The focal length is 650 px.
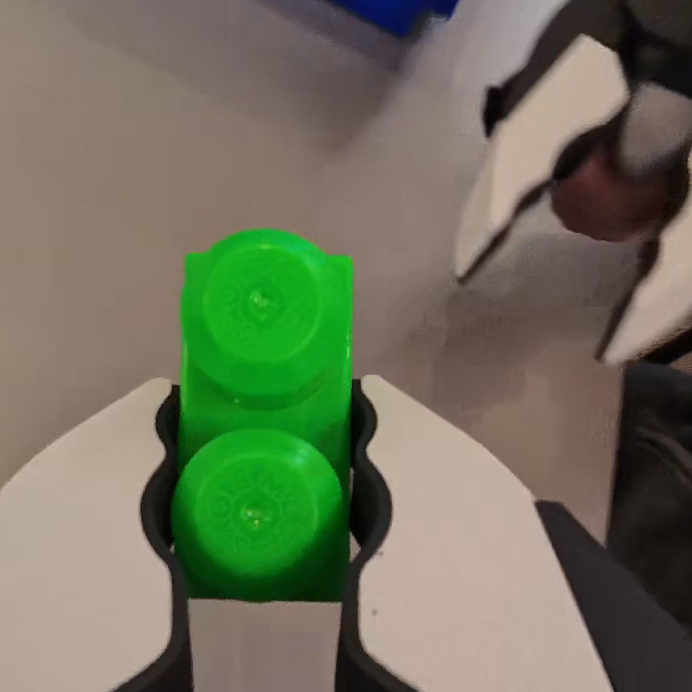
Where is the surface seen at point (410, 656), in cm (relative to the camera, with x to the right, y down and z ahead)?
(0.7, 3.4, 6.8)

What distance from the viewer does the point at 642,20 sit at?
0.25m

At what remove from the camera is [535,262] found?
396 millimetres

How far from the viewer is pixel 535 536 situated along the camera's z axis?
0.09 metres

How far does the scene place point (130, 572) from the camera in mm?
75

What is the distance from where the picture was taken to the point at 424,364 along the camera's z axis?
339 millimetres

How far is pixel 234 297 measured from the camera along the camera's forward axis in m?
0.10

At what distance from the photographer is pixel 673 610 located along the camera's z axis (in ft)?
1.32

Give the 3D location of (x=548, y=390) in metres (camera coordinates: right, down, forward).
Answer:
(0.104, 0.027, 0.358)

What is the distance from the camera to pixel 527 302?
381 millimetres

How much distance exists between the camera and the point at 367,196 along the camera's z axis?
37.7 cm

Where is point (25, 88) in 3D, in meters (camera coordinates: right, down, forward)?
(-0.163, -0.127, 0.334)
